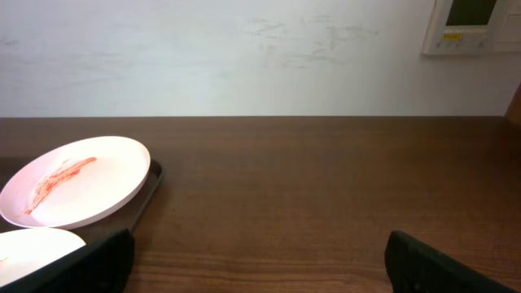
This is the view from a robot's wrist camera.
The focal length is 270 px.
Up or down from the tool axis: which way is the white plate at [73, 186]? down
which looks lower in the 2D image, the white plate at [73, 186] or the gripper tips the gripper tips
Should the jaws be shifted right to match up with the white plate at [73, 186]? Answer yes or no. no
